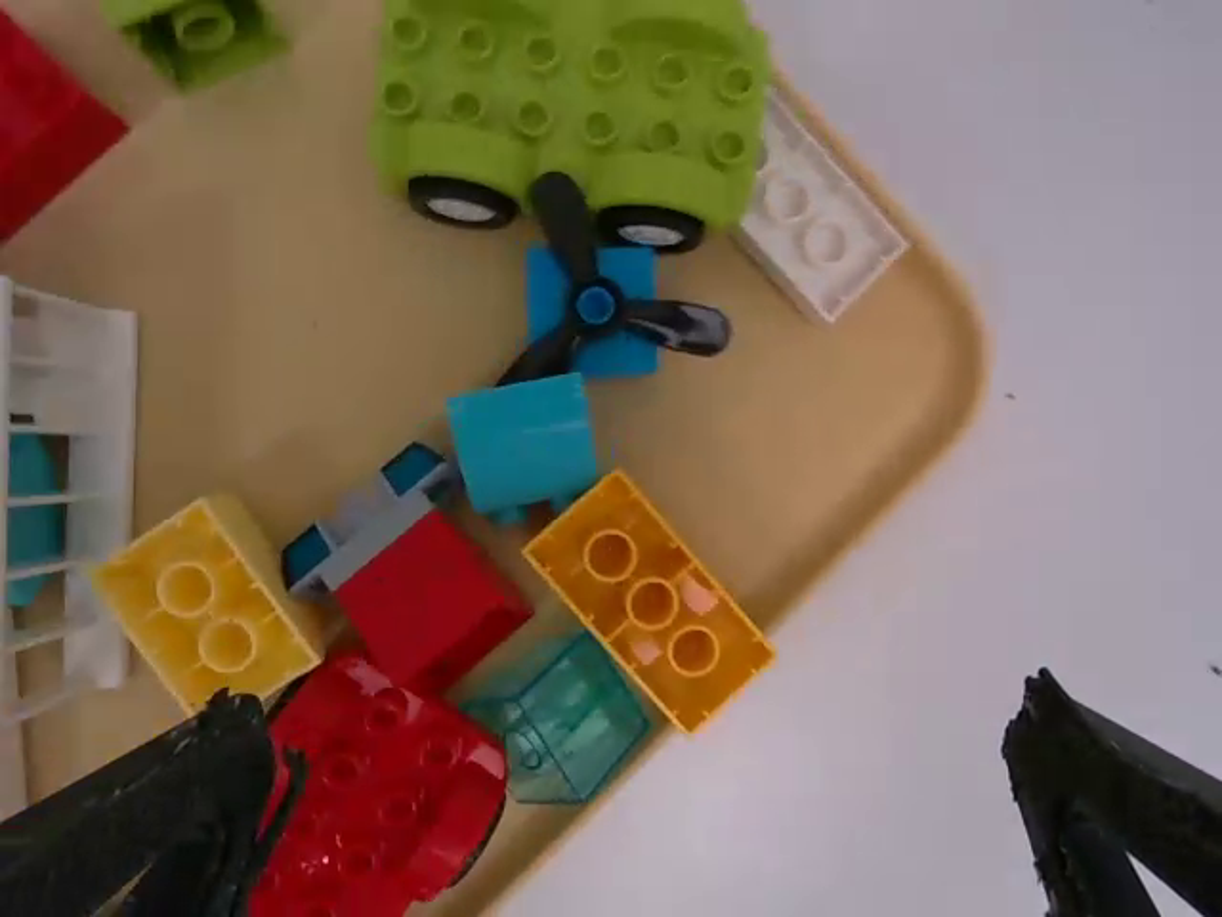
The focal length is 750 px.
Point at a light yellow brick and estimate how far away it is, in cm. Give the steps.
Pixel: (205, 608)
Endpoints: (158, 526), (267, 694)
Size in the image = sqrt((267 - 158)**2 + (694 - 526)**2) = 200 px
True size ~ 4.7 cm
Depth = focal length * true size / size in the image = 750 * 4.7 / 200 = 17.6 cm
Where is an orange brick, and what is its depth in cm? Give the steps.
Pixel: (652, 598)
Endpoints: (567, 509), (732, 694)
Size in the image = sqrt((732 - 567)**2 + (694 - 509)**2) = 248 px
True size ~ 6.4 cm
Depth = focal length * true size / size in the image = 750 * 6.4 / 248 = 19.4 cm
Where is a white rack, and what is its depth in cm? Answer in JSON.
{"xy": [107, 490], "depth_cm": 18.8}
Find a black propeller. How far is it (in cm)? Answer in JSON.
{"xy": [594, 304], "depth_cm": 17.9}
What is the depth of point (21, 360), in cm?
16.3
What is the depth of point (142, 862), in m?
0.072
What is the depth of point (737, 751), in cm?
21.6
